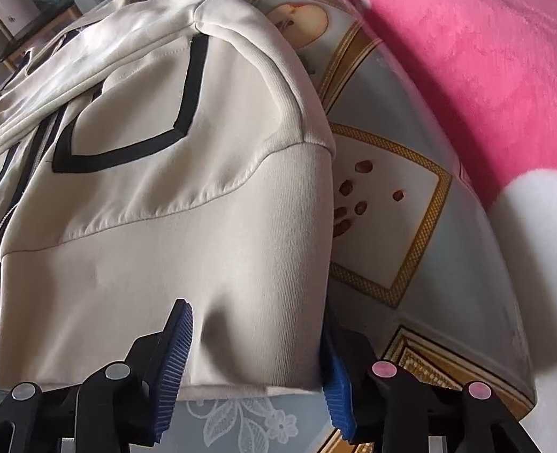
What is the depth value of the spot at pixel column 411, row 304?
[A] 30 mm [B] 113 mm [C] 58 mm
[B] 113 mm

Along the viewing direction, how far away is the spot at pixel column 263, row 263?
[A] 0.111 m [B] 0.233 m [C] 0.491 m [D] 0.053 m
[A] 0.111 m

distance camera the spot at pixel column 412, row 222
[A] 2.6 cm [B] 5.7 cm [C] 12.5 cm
[C] 12.5 cm

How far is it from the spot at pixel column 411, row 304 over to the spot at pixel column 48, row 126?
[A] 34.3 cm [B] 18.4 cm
[A] 34.3 cm

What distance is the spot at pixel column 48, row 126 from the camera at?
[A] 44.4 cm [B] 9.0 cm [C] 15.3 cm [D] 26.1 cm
[D] 26.1 cm

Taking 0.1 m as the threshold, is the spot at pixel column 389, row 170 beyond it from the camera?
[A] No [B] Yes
[B] Yes

